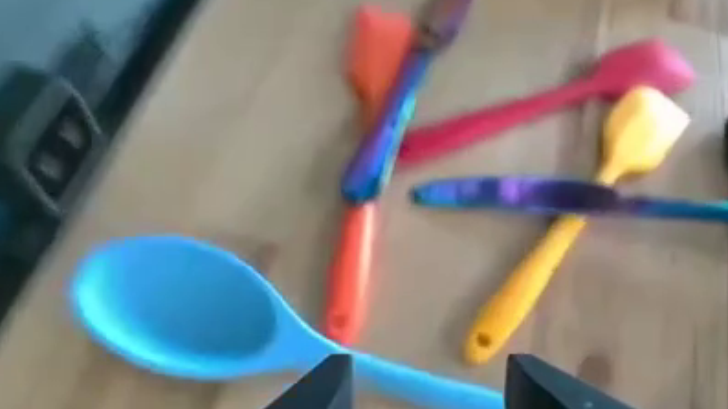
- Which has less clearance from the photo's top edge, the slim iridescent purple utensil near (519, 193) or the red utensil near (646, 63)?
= the red utensil
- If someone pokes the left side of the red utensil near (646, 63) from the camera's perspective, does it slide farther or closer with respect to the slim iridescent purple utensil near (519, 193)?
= farther
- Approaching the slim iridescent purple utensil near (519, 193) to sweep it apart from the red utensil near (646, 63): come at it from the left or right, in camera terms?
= right
